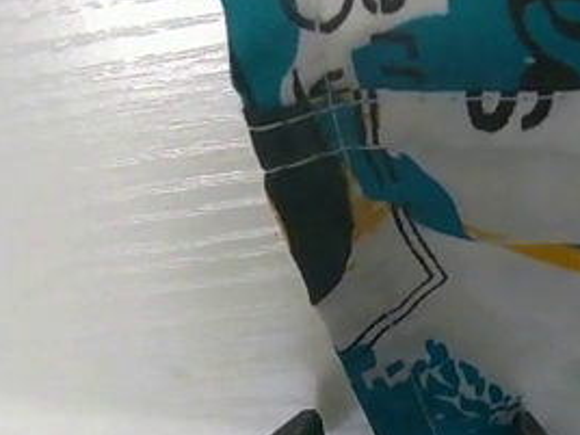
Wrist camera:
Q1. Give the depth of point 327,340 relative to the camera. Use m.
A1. 0.143 m

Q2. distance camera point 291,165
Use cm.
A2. 12.3 cm

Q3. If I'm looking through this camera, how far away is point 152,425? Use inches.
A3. 6.2 in

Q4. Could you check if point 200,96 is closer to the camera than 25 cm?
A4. yes

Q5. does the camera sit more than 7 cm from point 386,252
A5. yes

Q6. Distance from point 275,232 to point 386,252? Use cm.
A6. 1.9 cm

